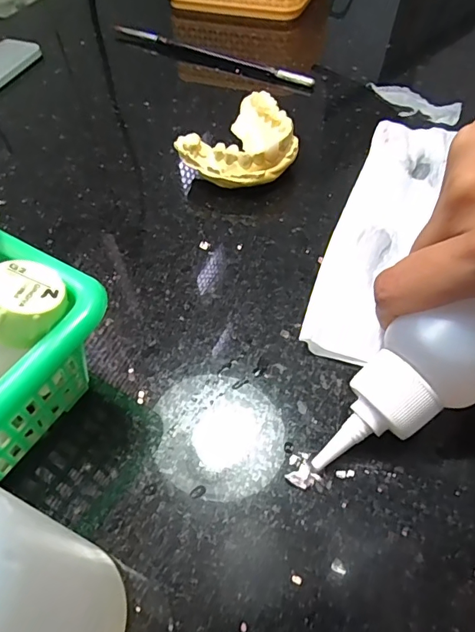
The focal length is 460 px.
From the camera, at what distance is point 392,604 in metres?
0.14

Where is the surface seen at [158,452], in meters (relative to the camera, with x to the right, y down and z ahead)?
(-0.030, 0.052, 0.174)

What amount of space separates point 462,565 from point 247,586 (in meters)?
0.07

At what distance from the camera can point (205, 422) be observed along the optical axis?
18.1 centimetres

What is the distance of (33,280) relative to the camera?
141 mm

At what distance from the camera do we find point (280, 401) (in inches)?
7.26

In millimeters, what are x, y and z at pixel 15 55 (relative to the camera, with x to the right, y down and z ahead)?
(-176, -206, 361)

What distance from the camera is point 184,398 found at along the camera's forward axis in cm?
18.7

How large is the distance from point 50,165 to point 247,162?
13.0 centimetres

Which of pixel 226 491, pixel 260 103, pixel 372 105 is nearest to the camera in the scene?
pixel 226 491

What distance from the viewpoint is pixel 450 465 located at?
0.17 m

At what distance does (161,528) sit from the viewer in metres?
0.16

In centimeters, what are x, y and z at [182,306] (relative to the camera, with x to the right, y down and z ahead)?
(-2.6, -0.4, 21.5)

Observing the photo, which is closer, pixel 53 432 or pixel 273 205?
pixel 53 432

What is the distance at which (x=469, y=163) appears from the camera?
0.14 metres

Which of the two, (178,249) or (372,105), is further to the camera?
(372,105)

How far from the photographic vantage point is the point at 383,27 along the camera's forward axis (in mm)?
666

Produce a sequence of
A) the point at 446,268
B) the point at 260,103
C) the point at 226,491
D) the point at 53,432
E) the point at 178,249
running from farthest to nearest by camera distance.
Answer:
the point at 260,103 → the point at 178,249 → the point at 53,432 → the point at 226,491 → the point at 446,268

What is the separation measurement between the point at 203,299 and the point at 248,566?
11.4 cm

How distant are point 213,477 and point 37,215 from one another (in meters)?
0.18

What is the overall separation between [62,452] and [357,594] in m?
0.12

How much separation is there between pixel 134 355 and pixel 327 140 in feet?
0.61

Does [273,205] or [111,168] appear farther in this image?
[111,168]
